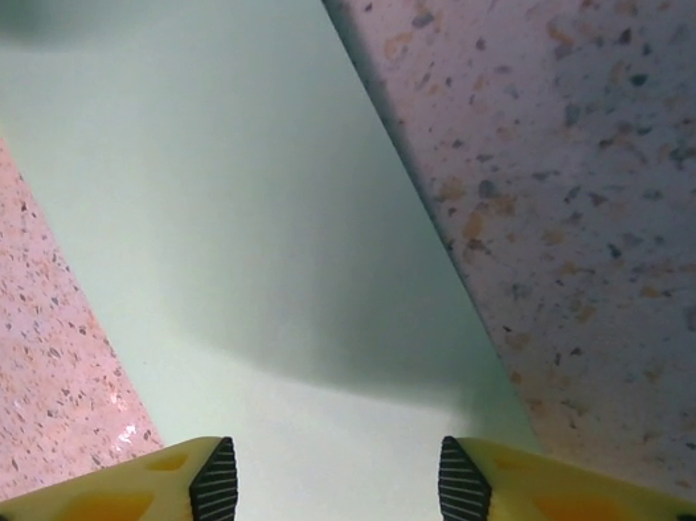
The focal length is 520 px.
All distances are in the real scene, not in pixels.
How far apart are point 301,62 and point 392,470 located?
8.4 centimetres

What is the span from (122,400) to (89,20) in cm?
10.1

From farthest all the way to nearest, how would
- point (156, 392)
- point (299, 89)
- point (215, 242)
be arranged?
point (156, 392), point (215, 242), point (299, 89)

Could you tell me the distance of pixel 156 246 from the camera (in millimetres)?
122

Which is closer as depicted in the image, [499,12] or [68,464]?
[499,12]

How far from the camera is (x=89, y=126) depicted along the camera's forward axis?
0.391 feet

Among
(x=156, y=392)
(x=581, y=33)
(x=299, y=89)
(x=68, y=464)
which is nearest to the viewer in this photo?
(x=581, y=33)

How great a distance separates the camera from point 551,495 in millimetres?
69

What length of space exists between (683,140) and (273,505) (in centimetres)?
12.0

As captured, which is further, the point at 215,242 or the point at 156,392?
the point at 156,392

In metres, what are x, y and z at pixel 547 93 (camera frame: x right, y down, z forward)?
(0.029, -0.024, 0.075)

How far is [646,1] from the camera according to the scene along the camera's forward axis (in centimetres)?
6.7

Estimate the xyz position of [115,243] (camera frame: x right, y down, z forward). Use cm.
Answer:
(-5.9, -0.4, 12.8)

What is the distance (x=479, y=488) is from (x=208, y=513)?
0.041 meters

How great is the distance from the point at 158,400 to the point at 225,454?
0.062 meters

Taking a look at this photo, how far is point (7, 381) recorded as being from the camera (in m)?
0.179

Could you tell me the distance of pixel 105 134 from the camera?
0.118 metres

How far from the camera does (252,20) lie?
0.092 metres

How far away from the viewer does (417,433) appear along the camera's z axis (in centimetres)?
10.4

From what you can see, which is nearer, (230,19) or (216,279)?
(230,19)

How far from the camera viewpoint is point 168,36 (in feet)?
0.333

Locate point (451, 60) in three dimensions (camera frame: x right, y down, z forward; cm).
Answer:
(1.6, -3.1, 8.0)
